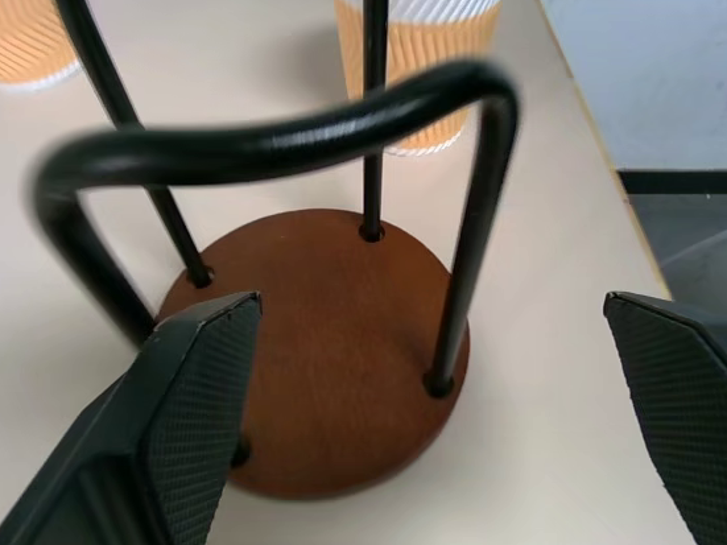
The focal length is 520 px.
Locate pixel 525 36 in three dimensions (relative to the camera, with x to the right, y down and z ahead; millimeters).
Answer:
(91, -133, 287)

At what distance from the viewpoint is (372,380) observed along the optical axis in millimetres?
166

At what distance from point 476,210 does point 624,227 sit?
0.489 ft

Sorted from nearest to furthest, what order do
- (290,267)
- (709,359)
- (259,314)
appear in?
(709,359)
(259,314)
(290,267)

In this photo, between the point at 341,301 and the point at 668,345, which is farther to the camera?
the point at 341,301

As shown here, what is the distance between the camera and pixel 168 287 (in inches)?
7.69

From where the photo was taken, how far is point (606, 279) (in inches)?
7.71

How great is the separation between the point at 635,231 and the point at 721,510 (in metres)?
0.16

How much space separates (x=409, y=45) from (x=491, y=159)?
0.12 metres

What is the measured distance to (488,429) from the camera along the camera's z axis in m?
0.16

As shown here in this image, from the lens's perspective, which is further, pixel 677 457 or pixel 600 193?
pixel 600 193

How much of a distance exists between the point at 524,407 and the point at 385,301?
5.8 cm

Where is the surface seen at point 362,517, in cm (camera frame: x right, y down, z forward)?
(0.0, 7.1, 15.0)

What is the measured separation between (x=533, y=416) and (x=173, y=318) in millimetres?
124

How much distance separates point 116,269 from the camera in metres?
0.07

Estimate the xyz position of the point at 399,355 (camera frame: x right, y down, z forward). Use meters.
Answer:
(0.012, 0.027, 0.171)

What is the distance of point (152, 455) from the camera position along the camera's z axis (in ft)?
0.20

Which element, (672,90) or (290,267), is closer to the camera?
(290,267)

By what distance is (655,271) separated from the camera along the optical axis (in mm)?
199

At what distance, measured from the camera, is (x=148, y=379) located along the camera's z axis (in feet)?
0.22

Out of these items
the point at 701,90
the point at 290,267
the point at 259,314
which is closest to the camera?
the point at 259,314

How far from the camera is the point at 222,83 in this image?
0.861 feet
